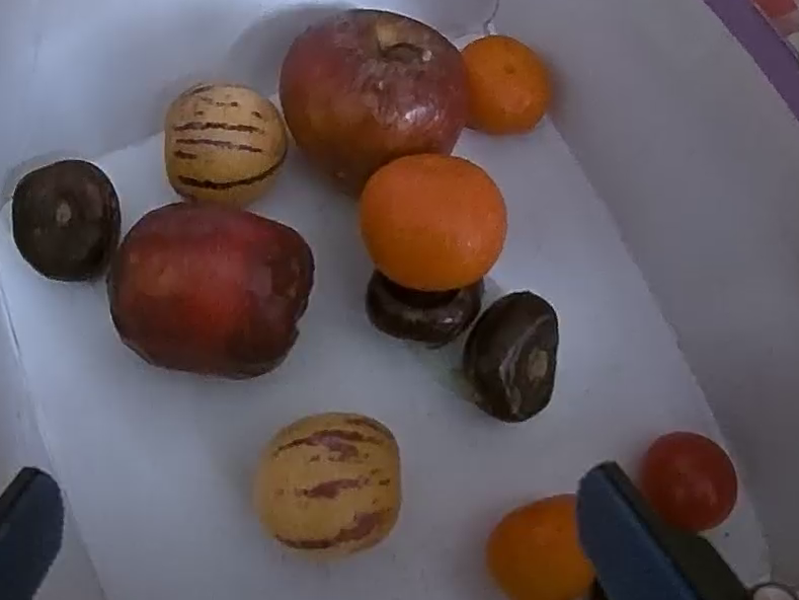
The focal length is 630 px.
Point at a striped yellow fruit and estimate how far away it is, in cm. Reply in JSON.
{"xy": [225, 132], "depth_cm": 19.6}
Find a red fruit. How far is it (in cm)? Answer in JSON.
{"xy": [687, 474], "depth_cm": 18.5}
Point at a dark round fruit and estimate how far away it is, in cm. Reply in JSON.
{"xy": [68, 210], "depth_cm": 20.2}
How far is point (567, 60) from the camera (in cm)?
22.7
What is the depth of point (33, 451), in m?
0.192
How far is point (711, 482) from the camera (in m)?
0.182
